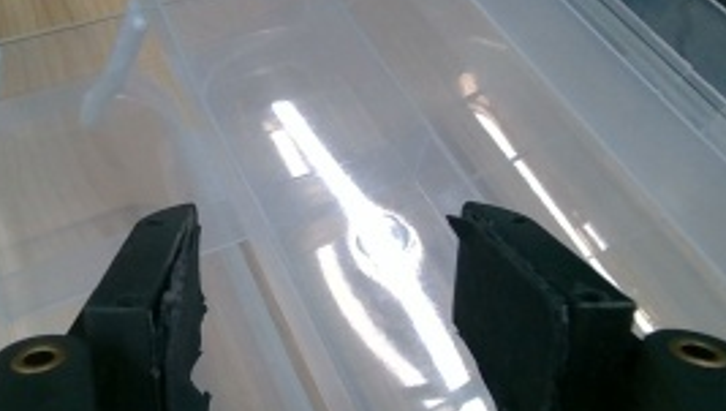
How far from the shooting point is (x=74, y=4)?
1.405 feet

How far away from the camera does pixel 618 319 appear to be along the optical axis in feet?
0.24

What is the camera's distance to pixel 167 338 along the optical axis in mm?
72

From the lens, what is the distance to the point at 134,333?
0.07m

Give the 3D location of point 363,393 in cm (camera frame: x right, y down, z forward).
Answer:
(-0.1, 9.5, 30.2)

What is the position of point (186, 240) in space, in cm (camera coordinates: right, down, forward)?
(-2.8, 0.6, 8.9)

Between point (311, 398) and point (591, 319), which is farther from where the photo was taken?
point (311, 398)

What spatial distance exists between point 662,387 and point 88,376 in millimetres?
61

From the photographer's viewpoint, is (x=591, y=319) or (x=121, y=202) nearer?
(x=591, y=319)

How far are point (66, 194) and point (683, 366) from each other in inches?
13.68

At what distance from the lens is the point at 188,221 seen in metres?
0.10

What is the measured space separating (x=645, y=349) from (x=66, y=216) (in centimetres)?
33.4

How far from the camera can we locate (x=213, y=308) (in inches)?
12.51

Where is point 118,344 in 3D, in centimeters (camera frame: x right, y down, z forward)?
(-2.9, 1.7, 6.8)

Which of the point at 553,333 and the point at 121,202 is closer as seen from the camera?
the point at 553,333

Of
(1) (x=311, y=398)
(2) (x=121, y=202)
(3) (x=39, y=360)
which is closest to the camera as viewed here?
(3) (x=39, y=360)

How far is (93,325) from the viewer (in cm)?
6.7

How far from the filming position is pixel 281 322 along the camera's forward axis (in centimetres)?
32.2

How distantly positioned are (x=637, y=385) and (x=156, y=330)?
0.06 meters

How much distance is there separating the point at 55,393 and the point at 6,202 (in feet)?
1.08

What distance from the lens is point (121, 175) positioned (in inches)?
13.94

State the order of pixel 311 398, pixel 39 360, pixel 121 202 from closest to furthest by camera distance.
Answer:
pixel 39 360 → pixel 311 398 → pixel 121 202

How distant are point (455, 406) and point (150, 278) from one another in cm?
26.6
